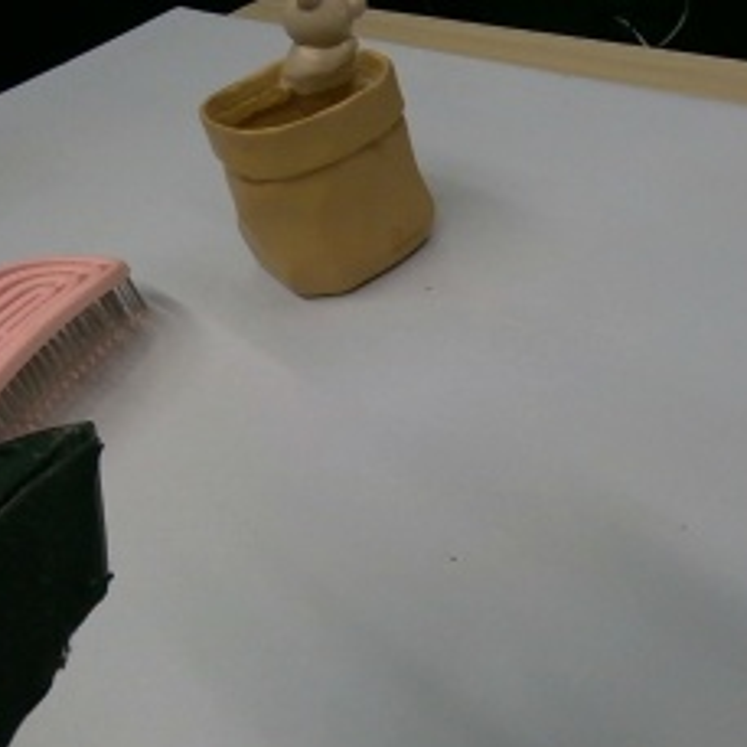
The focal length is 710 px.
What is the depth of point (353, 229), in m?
0.28
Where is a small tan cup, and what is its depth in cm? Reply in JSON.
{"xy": [314, 151], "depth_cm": 25.7}
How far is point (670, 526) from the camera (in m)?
0.20
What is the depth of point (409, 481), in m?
0.23
